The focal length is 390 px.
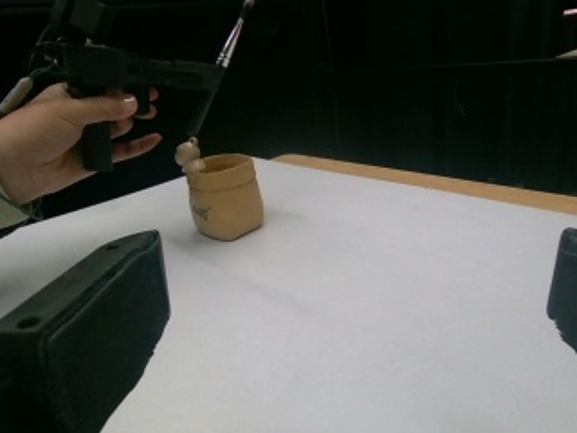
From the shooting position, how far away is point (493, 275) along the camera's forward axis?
294 mm

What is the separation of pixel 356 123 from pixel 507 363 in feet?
4.929

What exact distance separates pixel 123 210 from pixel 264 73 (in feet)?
3.171

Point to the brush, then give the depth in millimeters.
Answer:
[235, 35], 383 millimeters

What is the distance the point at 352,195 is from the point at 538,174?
1.807 m

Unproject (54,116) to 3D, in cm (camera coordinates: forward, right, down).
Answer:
(34.3, -19.4, -8.4)

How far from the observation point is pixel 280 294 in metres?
0.318

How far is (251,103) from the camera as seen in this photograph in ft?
4.490

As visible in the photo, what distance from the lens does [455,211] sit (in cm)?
40.8

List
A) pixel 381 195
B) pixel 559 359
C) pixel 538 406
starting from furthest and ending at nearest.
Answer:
1. pixel 381 195
2. pixel 559 359
3. pixel 538 406

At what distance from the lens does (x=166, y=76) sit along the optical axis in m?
0.358

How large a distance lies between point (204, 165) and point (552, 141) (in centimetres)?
192.2

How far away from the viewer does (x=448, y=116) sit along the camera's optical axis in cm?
151.9

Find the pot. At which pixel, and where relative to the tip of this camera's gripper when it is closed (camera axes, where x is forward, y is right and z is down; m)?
(224, 208), offset (0.301, -0.083, -0.015)

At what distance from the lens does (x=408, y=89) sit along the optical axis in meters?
1.515

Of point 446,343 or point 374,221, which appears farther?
point 374,221

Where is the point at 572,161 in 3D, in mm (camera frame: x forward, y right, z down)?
(1742, 1348, -262)

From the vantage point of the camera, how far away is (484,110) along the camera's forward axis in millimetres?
1816

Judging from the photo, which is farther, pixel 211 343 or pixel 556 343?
pixel 211 343
